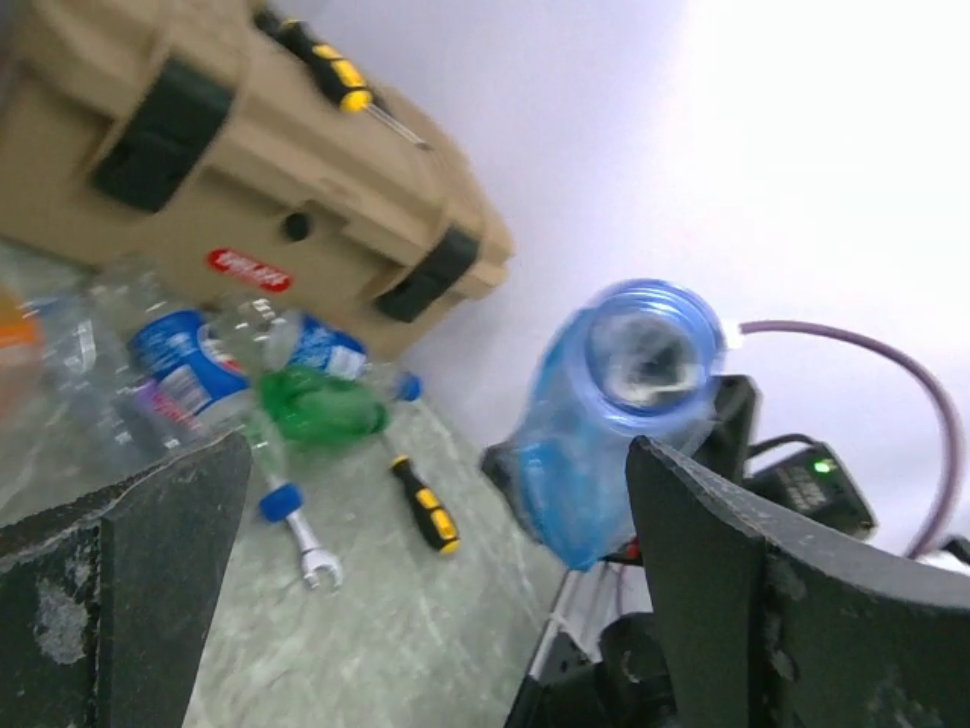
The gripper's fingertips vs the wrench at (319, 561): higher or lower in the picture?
higher

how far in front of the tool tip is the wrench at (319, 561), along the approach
11.7 cm

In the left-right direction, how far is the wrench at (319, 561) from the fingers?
left 10.3 cm

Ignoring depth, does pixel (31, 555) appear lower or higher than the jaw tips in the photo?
lower

